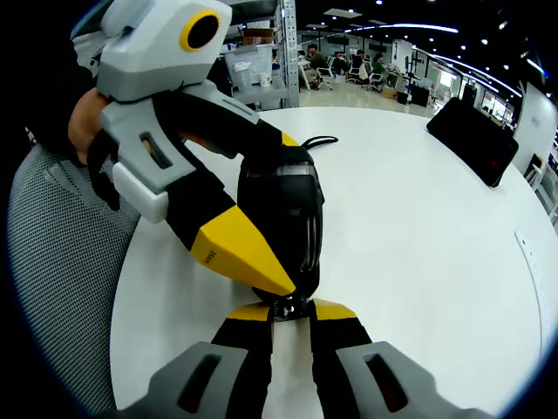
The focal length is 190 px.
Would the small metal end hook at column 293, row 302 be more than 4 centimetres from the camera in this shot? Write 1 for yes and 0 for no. 1
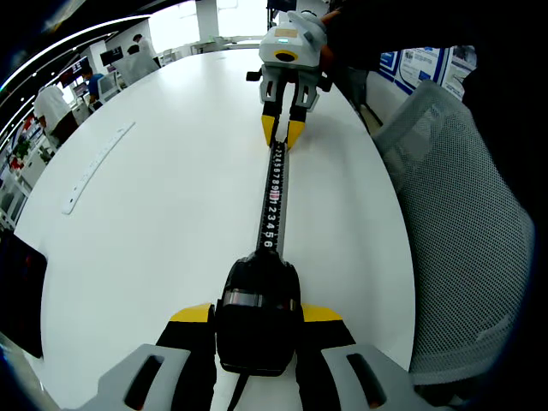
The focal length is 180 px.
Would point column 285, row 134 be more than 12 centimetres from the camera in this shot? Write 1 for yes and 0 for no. 1
